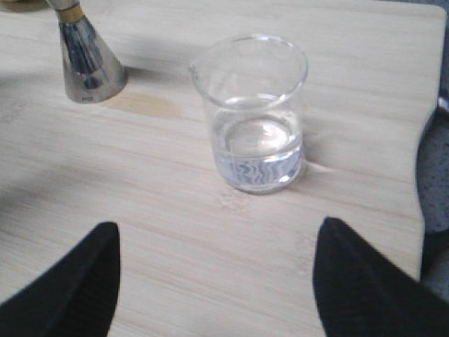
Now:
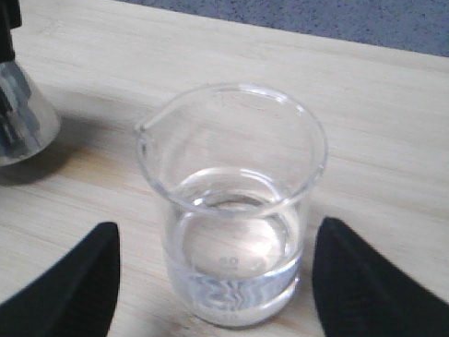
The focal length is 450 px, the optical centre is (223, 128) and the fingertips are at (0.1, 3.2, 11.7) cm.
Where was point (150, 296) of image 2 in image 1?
[205, 180]
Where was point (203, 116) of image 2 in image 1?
[231, 60]
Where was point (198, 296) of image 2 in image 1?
[236, 174]
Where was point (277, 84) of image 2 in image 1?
[287, 36]
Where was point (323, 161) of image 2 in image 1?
[304, 75]
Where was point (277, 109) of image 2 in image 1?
[278, 48]
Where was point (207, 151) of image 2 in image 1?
[235, 82]
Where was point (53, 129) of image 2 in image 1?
[124, 81]
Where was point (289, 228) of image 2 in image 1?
[292, 127]
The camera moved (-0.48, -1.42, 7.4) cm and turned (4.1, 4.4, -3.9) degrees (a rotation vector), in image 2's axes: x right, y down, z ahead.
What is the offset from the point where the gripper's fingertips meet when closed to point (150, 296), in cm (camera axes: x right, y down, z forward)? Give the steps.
Same point in image 1: (205, 180)
Lens distortion: small
Corrected for the turn = (205, 180) rotated by (-4.1, -4.4, 3.9) degrees = (165, 211)
Shift in y = 211 - 296 = -85 px
Pixels from centre = 211 - 128 = 83 px
Depth = (focal length * move down - pixels from centre * move ahead) / shift = (450 * (-1.42) - 83 * 7.4) / (-85) = (-639 - 614.2) / (-85) = -1253.2 / (-85) = 14.7 cm
Right of the camera = (x - centre x) * depth / focal length = (150 - 223) * 14.7 / 450 = -2.4 cm
Down from the camera = (y - centre y) * depth / focal length = (296 - 128) * 14.7 / 450 = 5.5 cm
From the fingertips = (right, down, depth) - fingertips = (-2.4, 5.5, 14.7) - (0.1, 3.2, 11.7) = (-2.5, 2.3, 3.0) cm
Would closing now pinch that exact spot? no
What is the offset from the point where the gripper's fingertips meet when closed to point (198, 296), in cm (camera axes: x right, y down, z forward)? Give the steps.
Same point in image 1: (236, 174)
Lens distortion: small
Corrected for the turn = (236, 174) rotated by (-4.1, -4.4, 3.9) degrees = (197, 206)
Shift in y = 206 - 296 = -90 px
Pixels from centre = 206 - 128 = 78 px
Depth = (focal length * move down - pixels from centre * move ahead) / shift = (450 * (-1.42) - 78 * 7.4) / (-90) = (-639 - 577.2) / (-90) = -1216.2 / (-90) = 13.5 cm
Right of the camera = (x - centre x) * depth / focal length = (198 - 223) * 13.5 / 450 = -0.8 cm
Down from the camera = (y - centre y) * depth / focal length = (296 - 128) * 13.5 / 450 = 5.0 cm
From the fingertips = (right, down, depth) - fingertips = (-0.8, 5.0, 13.5) - (0.1, 3.2, 11.7) = (-0.9, 1.8, 1.8) cm
Would closing now pinch that exact spot? no
